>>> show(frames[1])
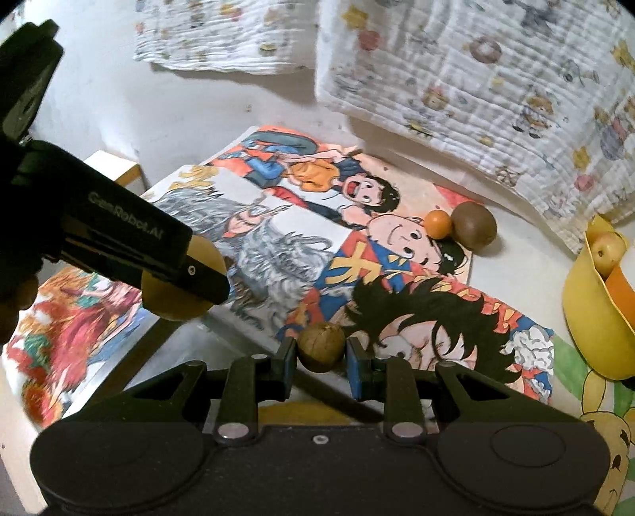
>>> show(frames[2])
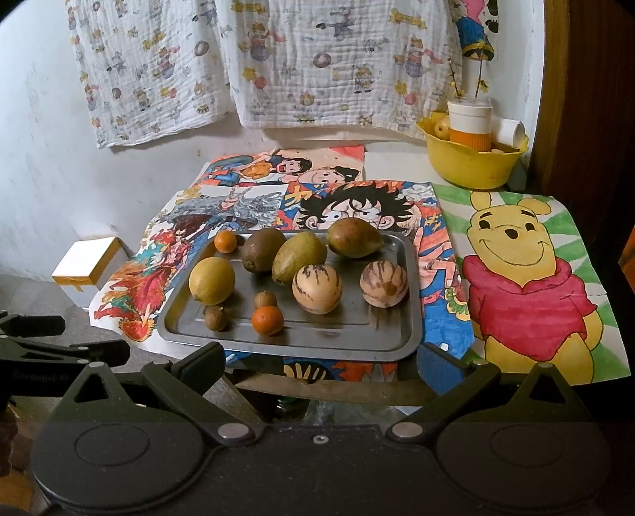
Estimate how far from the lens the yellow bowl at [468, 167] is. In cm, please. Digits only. 43.0
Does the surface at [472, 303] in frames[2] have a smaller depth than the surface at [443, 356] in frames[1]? no
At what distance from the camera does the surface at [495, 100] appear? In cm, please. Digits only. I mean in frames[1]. 25.2
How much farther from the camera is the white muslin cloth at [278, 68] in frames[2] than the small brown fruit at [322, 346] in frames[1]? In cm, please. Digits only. 36.2
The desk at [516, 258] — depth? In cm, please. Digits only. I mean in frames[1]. 33.2
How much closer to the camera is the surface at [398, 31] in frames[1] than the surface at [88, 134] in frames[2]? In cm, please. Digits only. 42.3
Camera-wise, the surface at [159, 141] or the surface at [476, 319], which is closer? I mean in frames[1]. surface at [476, 319]
